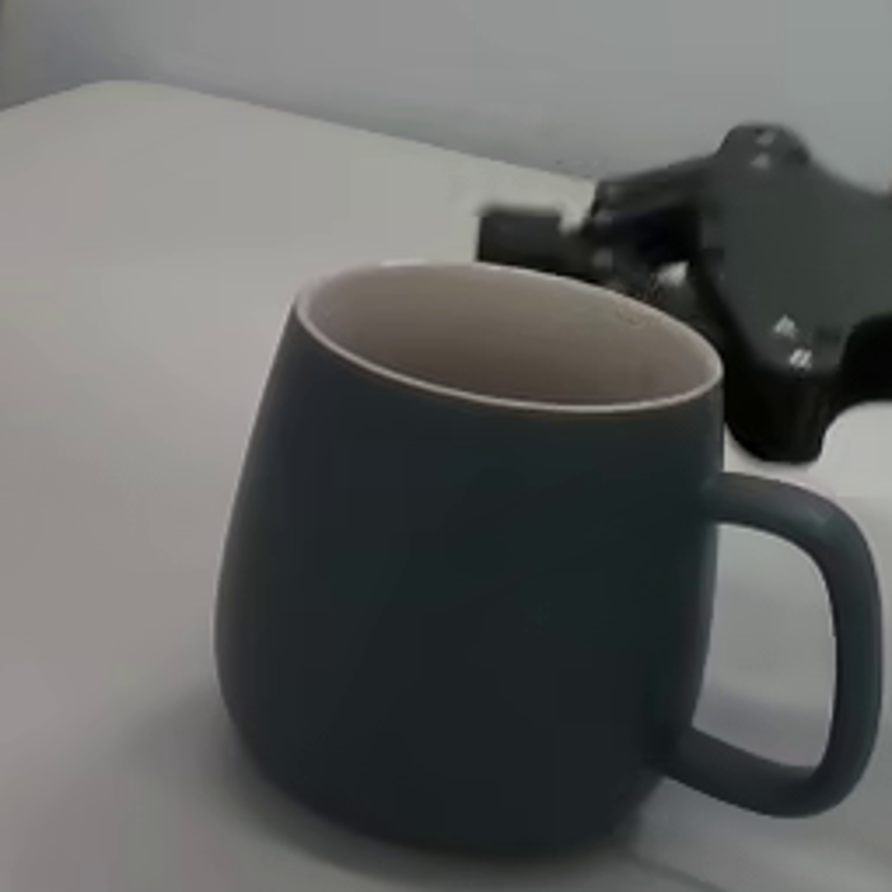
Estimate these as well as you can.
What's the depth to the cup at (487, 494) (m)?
around 0.368 m

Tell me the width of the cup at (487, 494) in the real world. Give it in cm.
around 11.9 cm

